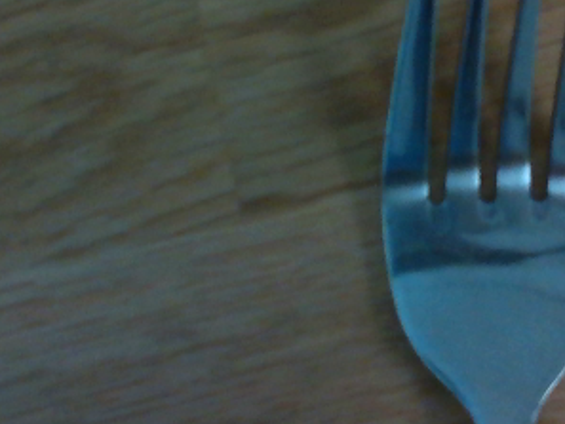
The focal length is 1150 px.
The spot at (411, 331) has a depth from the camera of 14.0 centimeters.
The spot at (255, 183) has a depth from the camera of 14.5 centimeters.
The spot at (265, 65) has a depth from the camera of 14.5 centimeters.
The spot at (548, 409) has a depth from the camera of 14.5 centimeters.
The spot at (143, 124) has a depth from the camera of 14.4 centimeters.
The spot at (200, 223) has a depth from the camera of 14.4 centimeters.
